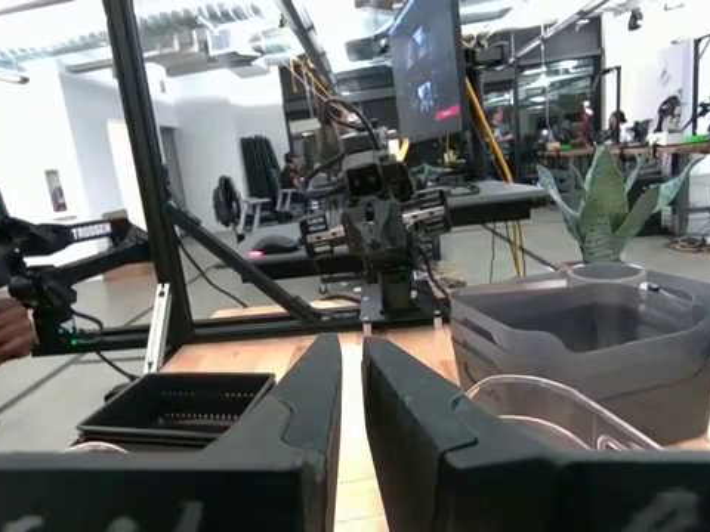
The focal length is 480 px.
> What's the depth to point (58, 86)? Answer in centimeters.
453.6 cm
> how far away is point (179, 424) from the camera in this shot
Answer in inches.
18.8 in
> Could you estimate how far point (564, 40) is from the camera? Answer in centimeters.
466.5 cm
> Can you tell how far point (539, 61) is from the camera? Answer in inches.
184.6 in
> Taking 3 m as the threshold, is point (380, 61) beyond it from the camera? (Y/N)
Y
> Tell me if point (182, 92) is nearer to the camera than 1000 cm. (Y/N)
Y
